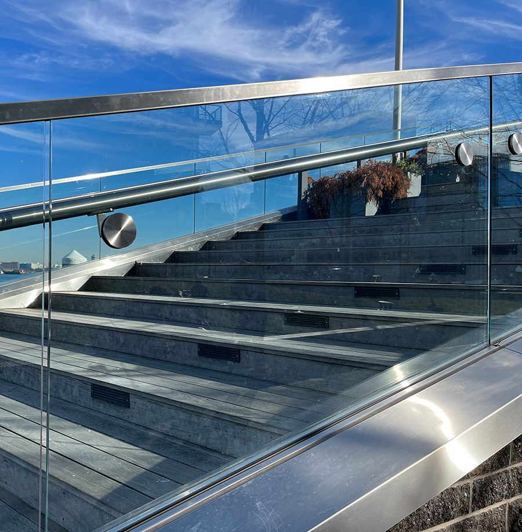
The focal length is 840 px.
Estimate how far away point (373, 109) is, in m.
2.145
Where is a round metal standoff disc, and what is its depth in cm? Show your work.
Location: (118, 230)
Endpoints: (114, 248), (123, 212)
Size in pixels = √((123 − 114)² + (248 − 212)²) = 37 px
Physical size ≈ 8.0 cm
Depth = focal length × physical size ÷ size in pixels = 840 × 8.0 ÷ 37 = 181.6 cm
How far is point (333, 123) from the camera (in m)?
2.098
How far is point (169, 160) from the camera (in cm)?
184.1
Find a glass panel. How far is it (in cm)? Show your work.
Location: (257, 281)
Endpoints: (52, 423), (487, 124)
Size in pixels = √((487 − 52)² + (423 − 124)²) = 528 px
Physical size ≈ 122.1 cm
Depth = focal length × physical size ÷ size in pixels = 840 × 122.1 ÷ 528 = 194.2 cm
